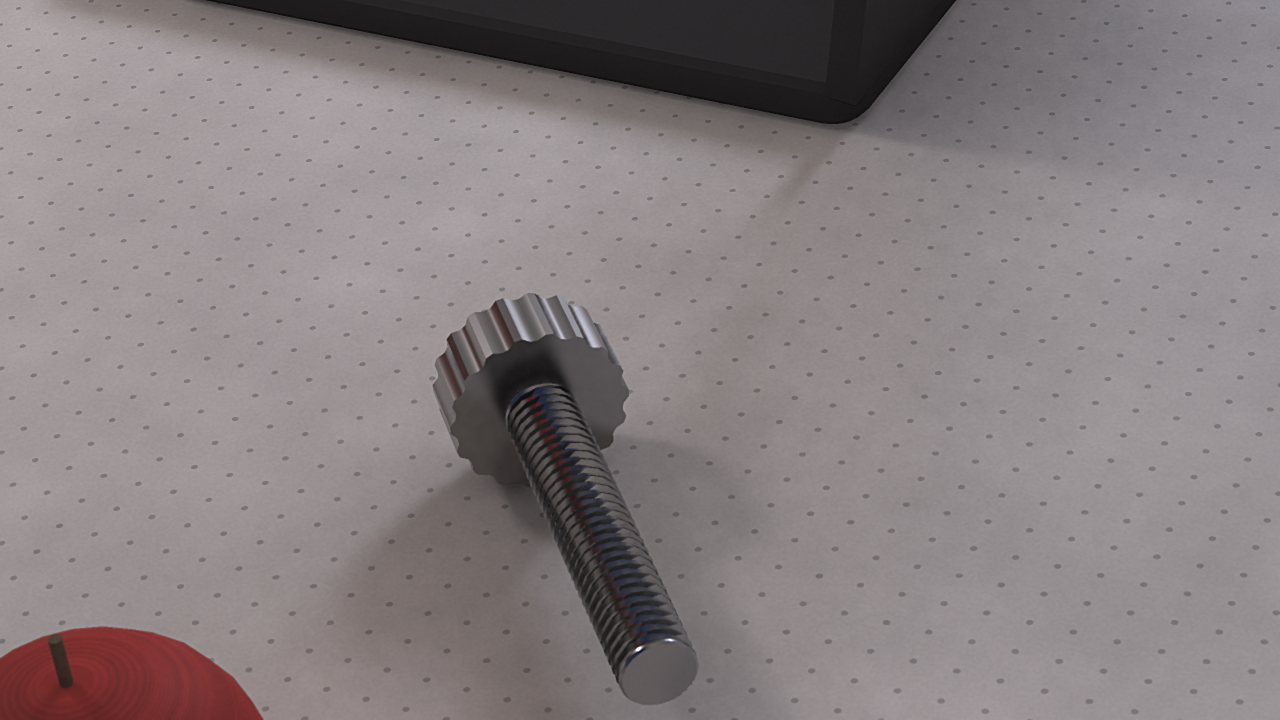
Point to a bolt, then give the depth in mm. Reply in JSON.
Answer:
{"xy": [547, 437], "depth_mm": 625}

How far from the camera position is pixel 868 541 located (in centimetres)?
63.0

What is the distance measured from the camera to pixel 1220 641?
0.60m

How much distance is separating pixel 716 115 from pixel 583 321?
0.13m

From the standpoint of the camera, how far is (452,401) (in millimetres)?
636

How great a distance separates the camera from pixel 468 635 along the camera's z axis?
61.8 centimetres

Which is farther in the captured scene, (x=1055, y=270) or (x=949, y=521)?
(x=1055, y=270)

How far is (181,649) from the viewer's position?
21.37 inches

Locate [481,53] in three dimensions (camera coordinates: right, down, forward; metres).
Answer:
(-0.041, -0.078, 0.795)

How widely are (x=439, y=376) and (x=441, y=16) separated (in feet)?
0.58

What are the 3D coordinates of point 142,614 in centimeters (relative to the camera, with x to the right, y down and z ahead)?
(-10.1, 5.2, 63.2)

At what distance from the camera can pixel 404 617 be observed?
62.4 cm

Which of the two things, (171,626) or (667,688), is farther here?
(171,626)

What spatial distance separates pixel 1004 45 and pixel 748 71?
0.07 metres

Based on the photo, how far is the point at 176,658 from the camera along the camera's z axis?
538mm

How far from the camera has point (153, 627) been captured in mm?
628

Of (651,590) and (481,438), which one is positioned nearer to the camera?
(651,590)

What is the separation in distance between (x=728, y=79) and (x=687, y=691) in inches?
8.25
